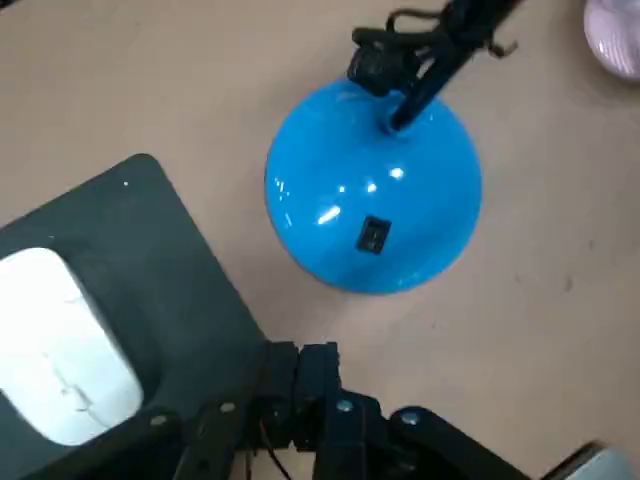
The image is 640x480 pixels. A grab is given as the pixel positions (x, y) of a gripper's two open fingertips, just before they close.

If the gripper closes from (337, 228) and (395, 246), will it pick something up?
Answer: Yes

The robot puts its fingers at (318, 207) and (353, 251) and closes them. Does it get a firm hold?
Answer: No

